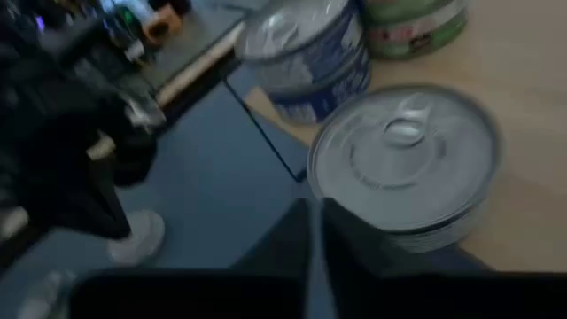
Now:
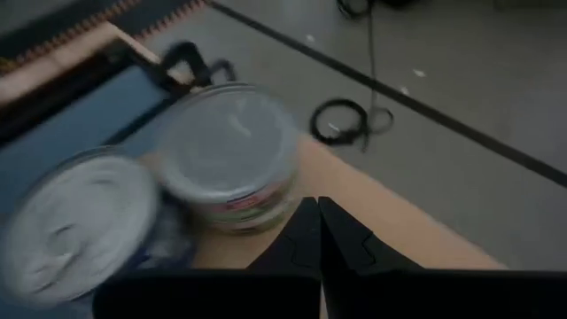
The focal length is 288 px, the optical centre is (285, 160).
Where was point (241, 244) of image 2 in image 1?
[402, 69]
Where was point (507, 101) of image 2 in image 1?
out of view
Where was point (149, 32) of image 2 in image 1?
hidden
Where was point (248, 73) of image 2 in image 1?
hidden
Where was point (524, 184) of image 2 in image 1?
out of view
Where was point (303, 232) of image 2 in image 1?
on the gripper
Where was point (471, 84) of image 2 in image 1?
out of view
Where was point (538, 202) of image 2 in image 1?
out of view
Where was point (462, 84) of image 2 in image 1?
out of view
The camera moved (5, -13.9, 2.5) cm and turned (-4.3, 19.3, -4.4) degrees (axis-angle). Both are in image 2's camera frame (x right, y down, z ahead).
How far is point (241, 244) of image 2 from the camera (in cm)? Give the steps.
In image 1: (402, 69)
Lens distortion: small
With the camera's turn undone = (402, 69) rotated by (4.3, -19.3, 4.4) degrees = (308, 58)
Shift in y = 58 - 244 = -186 px
Pixels from centre = 58 - 160 = -102 px
Depth = (focal length * move down - pixels from centre * move ahead) / shift = (288 * (-13.9) - (-102) * 2.5) / (-186) = (-4003.2 - (-255)) / (-186) = -3748.2 / (-186) = 20.2 cm
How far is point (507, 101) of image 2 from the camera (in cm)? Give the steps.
In image 1: out of view, so can't triangulate
Estimated depth ~ 137.7 cm
